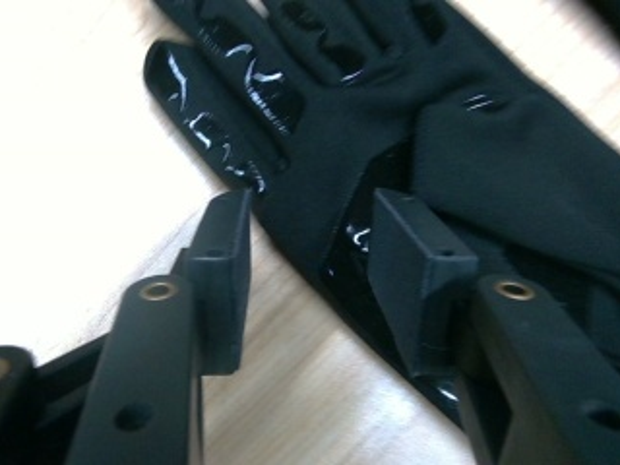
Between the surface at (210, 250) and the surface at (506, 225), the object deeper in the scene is the surface at (506, 225).
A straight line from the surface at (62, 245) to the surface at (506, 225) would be 12.4 cm long.
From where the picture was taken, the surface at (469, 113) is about 13.3 cm away.
